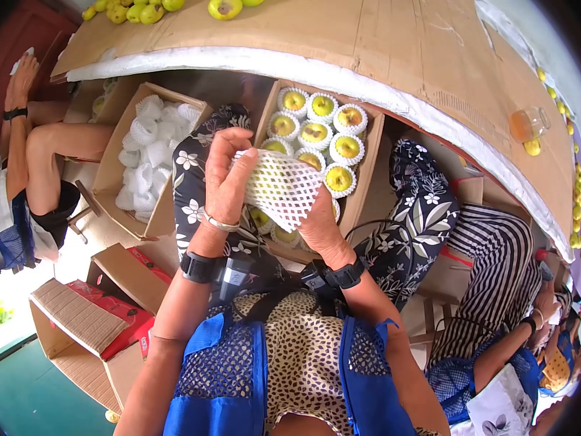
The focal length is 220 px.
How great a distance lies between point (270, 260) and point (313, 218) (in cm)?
18.8

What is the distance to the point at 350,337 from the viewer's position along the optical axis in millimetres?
219

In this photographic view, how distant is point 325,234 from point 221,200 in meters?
0.136

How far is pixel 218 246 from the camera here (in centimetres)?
26.9

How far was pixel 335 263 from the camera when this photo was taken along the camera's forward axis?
0.301m

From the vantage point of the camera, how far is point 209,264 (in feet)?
0.865

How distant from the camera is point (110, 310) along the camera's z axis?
1.414ft

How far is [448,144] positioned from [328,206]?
0.914 ft

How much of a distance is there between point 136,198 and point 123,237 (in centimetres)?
36.6

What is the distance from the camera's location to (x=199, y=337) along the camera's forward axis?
22.8 cm

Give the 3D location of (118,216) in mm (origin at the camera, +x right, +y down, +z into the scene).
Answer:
(-494, -8, 505)

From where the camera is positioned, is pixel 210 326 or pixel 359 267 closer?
pixel 210 326

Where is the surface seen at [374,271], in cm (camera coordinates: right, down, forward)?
(15.8, 9.8, 38.7)

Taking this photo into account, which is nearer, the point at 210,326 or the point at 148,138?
the point at 210,326

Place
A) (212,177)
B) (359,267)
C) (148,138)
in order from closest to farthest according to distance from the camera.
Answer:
(212,177) → (359,267) → (148,138)

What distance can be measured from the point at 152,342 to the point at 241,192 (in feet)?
0.816

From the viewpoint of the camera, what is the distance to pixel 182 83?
709 mm

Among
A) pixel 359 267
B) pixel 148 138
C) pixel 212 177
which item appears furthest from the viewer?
pixel 148 138

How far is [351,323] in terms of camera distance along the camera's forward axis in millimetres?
246

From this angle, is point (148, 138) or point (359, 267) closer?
point (359, 267)

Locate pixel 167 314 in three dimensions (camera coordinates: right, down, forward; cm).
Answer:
(-16.4, 13.0, 24.8)

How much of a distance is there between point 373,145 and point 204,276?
44.4 cm

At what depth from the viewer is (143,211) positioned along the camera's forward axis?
0.560 metres
